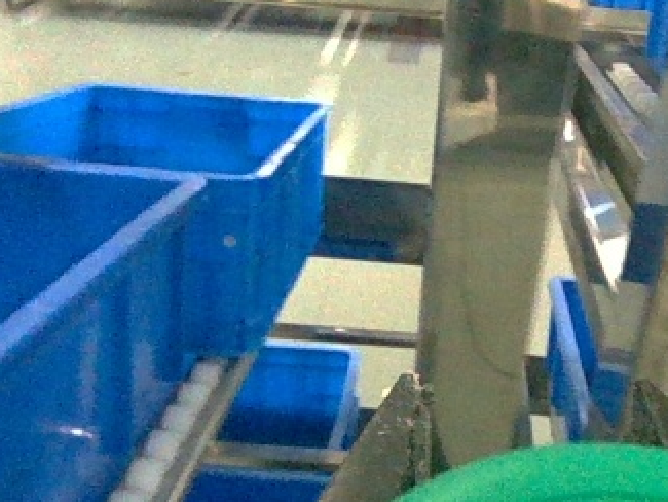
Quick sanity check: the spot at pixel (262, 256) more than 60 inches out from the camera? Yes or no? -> No.
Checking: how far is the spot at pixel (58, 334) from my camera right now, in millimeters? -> 436
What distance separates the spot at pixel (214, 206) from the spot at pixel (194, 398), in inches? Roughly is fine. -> 6
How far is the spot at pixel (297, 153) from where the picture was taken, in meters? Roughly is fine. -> 0.83
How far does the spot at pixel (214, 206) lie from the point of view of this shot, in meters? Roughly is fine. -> 0.67
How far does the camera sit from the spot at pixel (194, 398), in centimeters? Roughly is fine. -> 67
